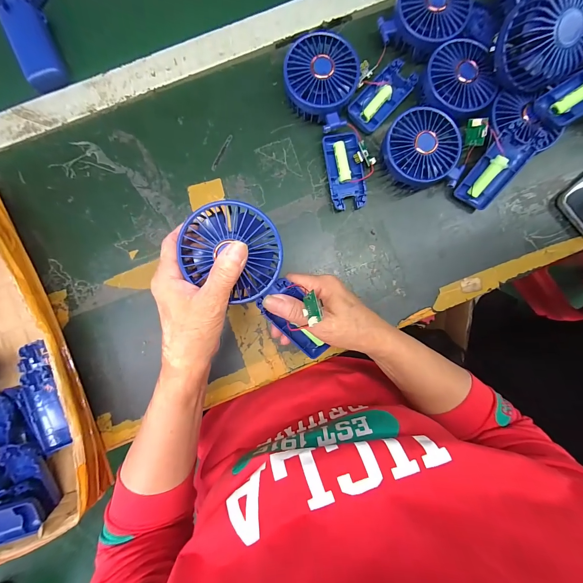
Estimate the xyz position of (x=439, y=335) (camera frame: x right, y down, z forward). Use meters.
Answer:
(0.437, 0.129, 0.814)

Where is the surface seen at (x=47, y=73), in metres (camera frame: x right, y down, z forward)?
(-0.295, -0.263, 0.334)

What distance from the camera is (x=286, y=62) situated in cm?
31.8

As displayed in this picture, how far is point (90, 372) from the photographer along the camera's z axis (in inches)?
13.67

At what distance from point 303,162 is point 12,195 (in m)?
0.37

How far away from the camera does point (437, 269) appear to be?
1.192 feet

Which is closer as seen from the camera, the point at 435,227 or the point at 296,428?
the point at 296,428

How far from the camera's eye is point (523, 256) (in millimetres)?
361

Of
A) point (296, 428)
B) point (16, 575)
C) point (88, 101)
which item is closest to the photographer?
point (296, 428)

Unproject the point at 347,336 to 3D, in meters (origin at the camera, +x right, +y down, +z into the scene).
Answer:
(0.053, 0.042, 0.259)

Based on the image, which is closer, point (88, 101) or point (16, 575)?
point (88, 101)

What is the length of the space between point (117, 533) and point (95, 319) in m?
0.23

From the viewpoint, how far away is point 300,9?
1.150 feet

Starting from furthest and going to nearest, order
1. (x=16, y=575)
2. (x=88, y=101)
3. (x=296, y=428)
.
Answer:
(x=16, y=575)
(x=88, y=101)
(x=296, y=428)

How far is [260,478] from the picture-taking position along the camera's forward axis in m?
0.21

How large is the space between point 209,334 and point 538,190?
44.6 centimetres

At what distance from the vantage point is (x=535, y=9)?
0.27 metres

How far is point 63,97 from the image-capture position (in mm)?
342

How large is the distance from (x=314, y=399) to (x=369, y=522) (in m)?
0.16

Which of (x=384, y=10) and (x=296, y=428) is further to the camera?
(x=384, y=10)

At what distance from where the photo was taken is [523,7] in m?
0.27

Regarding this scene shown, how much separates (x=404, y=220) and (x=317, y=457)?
29.7 centimetres

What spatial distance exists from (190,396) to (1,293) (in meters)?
0.30
